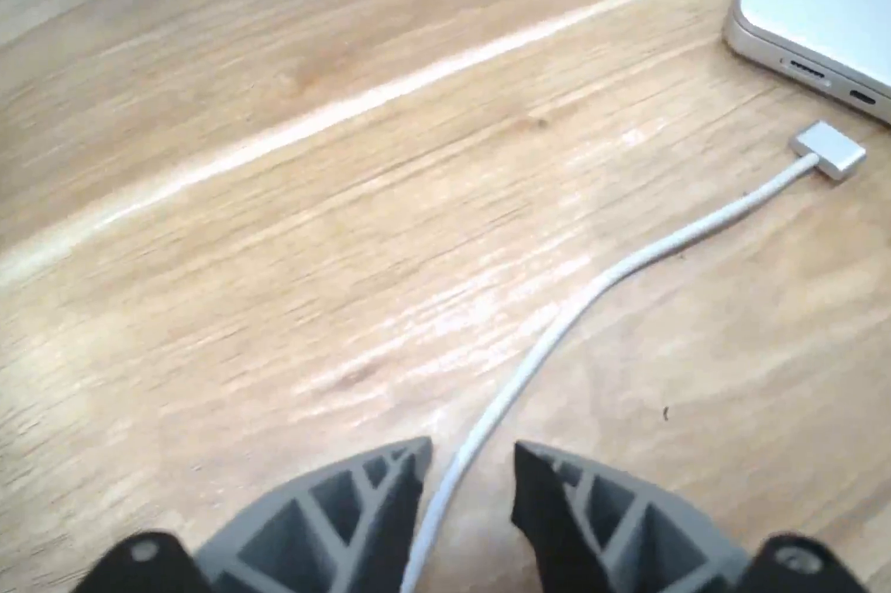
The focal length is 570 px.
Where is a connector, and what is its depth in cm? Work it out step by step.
Location: (839, 156)
Edges: (803, 132), (855, 169)
Size in the image = sqrt((855 - 803)^2 + (169 - 132)^2) = 64 px
Real size ≈ 1.8 cm
Distance = focal length * real size / size in the image = 570 * 1.8 / 64 = 16.0 cm
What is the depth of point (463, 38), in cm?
17.1
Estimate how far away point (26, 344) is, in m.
0.131
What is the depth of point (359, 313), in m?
0.137
